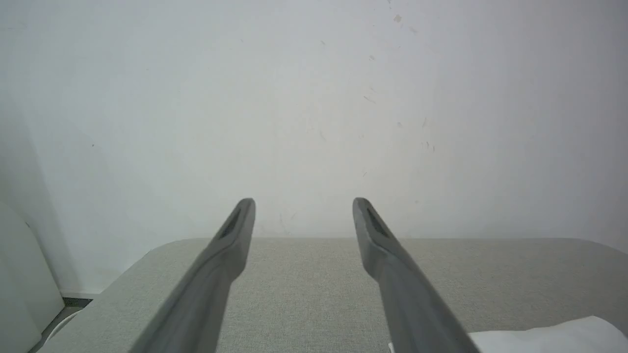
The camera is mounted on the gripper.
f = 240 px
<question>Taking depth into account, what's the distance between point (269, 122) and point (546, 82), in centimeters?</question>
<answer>72.0 cm</answer>
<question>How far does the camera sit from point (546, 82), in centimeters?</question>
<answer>58.5 cm</answer>
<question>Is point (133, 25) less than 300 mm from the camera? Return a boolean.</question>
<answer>false</answer>
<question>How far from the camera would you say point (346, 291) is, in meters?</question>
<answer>0.369 m</answer>
